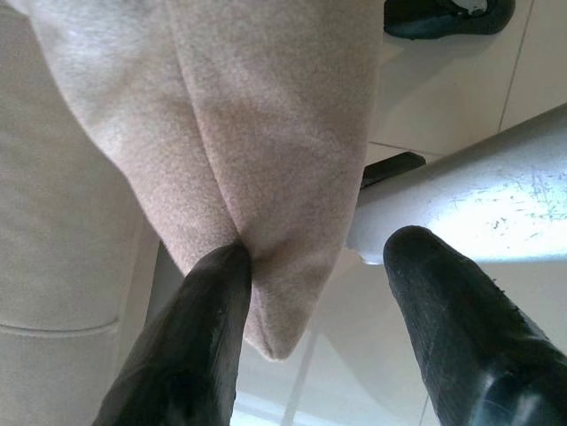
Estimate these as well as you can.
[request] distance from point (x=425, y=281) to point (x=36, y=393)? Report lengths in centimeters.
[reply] 38.7 centimetres
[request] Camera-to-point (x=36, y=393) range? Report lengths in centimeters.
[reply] 32.6 centimetres
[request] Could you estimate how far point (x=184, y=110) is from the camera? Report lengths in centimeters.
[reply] 8.3 centimetres
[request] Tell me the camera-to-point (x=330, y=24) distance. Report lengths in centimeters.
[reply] 7.5 centimetres
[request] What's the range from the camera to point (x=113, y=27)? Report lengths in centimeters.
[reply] 8.3 centimetres
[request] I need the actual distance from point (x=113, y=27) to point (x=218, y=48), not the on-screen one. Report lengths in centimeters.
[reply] 2.8 centimetres
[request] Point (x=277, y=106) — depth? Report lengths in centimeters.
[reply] 8.0 centimetres
